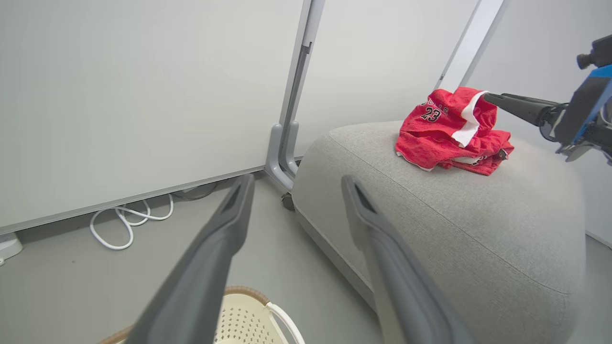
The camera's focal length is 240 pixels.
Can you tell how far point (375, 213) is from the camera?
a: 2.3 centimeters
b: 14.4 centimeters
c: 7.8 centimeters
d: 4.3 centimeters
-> c
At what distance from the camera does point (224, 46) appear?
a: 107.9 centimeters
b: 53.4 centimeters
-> b
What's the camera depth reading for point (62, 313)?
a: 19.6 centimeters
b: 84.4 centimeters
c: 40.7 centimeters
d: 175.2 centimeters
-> c
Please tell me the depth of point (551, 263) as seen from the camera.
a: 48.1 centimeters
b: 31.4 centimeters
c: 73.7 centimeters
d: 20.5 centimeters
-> b
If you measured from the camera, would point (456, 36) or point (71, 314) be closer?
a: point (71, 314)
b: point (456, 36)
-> a
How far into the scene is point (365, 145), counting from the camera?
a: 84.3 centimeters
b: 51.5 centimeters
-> b
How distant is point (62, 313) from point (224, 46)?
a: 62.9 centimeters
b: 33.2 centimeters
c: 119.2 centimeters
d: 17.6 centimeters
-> a
